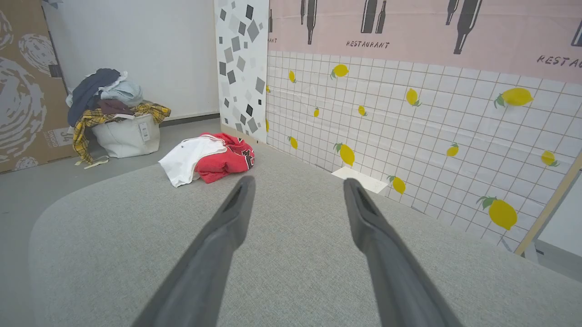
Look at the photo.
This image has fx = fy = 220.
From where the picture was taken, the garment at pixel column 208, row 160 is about 17.2 inches away.
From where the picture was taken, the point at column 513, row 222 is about 26.9 inches away.
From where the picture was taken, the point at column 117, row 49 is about 56.8 inches away.
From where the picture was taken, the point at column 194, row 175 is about 17.9 inches away.
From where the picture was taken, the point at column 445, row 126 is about 29.4 inches away.
